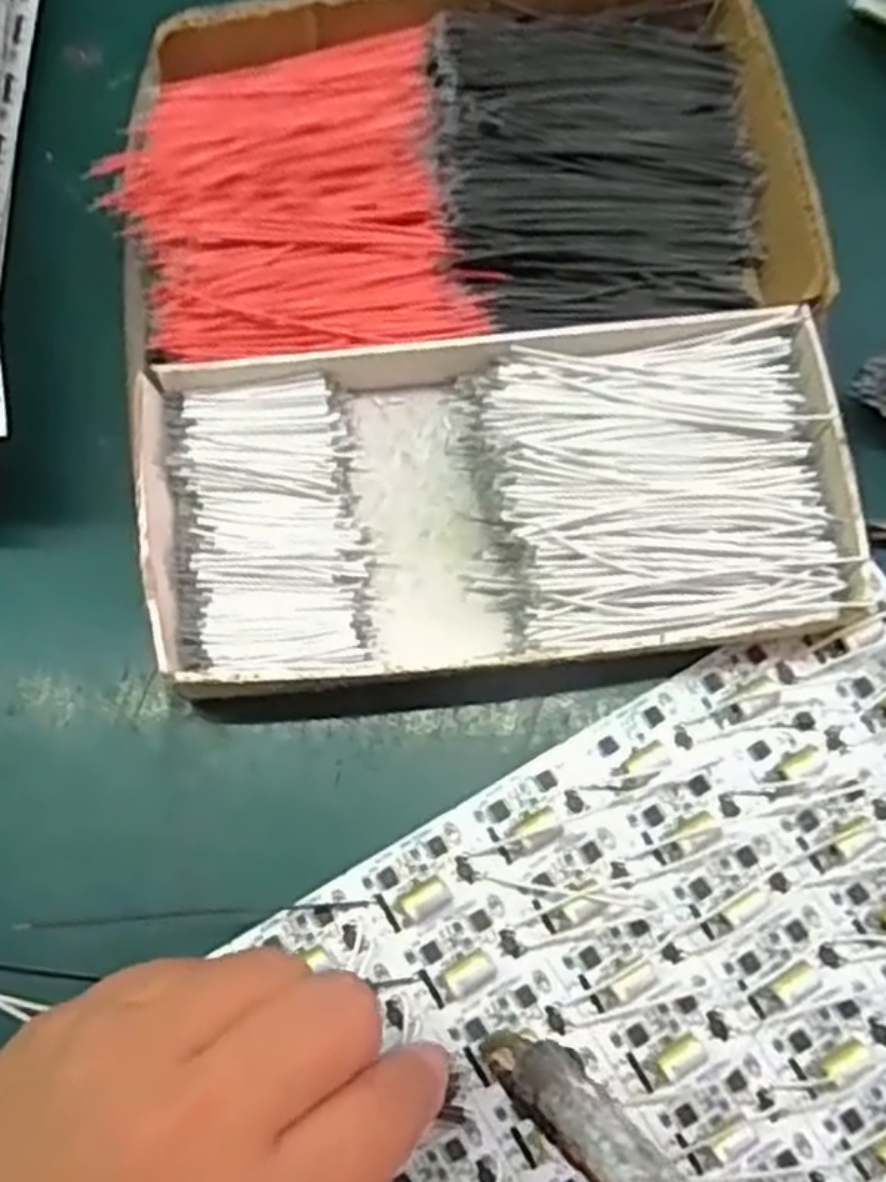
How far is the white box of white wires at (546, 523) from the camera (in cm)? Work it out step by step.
Opposite edges: (142, 541), (854, 472)
Actual size: about 19.9 cm
Size in pixels = sqrt((854 - 142)^2 + (541 - 472)^2) = 715 px
Focal length: about 980 px
Depth = focal length * actual size / size in pixels = 980 * 19.9 / 715 = 27.3 cm
